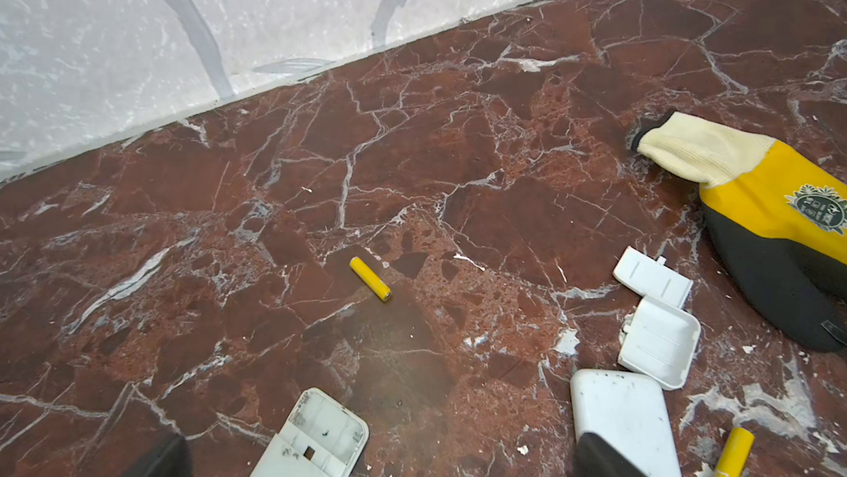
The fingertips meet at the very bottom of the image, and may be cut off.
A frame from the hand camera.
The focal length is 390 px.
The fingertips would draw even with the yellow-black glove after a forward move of 7.1 inches.
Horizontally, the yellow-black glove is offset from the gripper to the right.
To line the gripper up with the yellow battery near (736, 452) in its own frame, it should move 8.5 inches right and 5.0 inches down.
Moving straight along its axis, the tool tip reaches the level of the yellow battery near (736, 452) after 3.6 inches.
